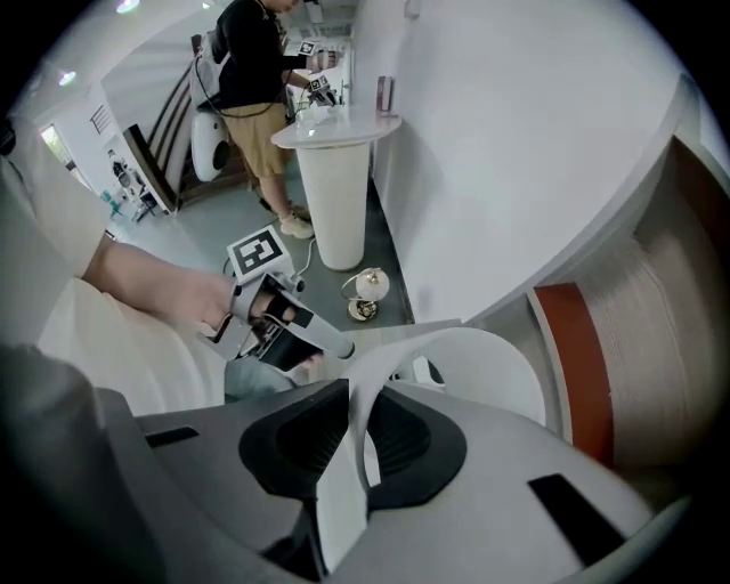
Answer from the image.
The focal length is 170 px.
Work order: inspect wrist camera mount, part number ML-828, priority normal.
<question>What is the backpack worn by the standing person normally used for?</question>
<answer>It is normally used for carrying belongings on the back.</answer>
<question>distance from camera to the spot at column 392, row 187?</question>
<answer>1028 millimeters</answer>
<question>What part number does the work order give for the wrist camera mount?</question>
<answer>The part number is ML-828.</answer>
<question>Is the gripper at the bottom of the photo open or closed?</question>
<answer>It looks closed, or nearly so, on a thin strip of white material.</answer>
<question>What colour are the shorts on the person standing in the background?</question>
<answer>The shorts are tan.</answer>
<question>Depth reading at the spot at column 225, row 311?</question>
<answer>180 millimeters</answer>
